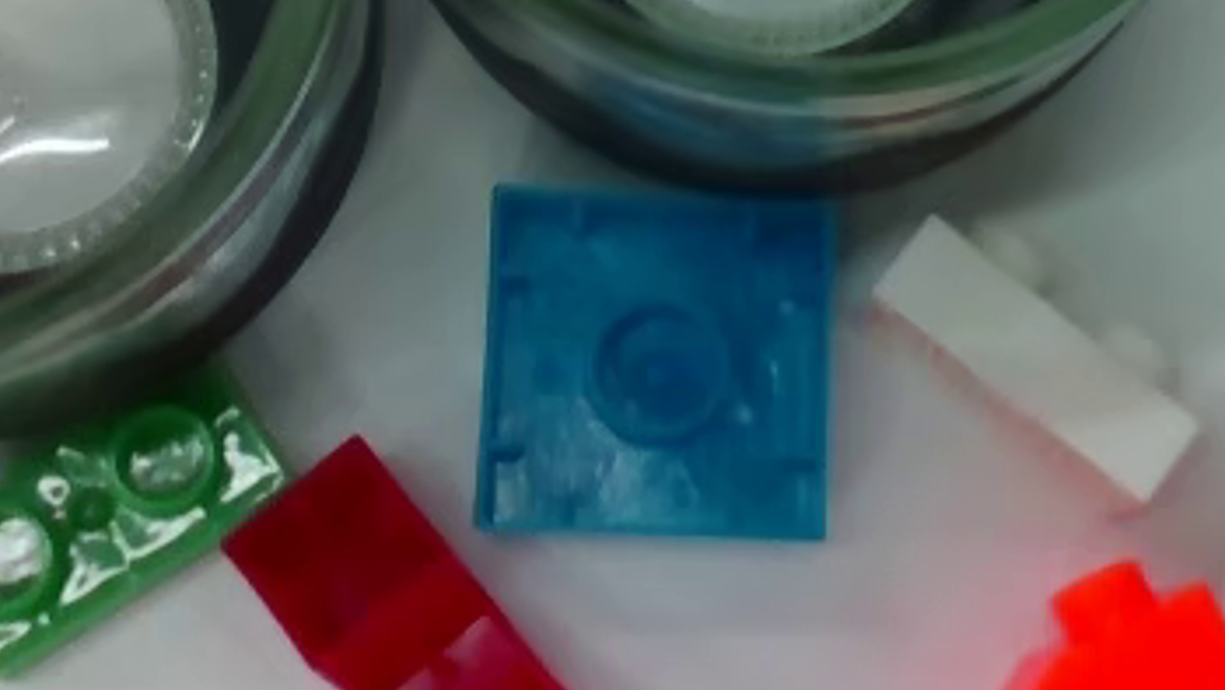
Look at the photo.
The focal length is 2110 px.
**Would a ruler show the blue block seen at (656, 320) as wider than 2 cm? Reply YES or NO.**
YES

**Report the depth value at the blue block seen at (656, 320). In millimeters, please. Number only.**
194

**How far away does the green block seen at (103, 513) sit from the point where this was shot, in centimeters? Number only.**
18.9

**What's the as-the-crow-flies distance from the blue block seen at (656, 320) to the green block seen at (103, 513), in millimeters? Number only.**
52

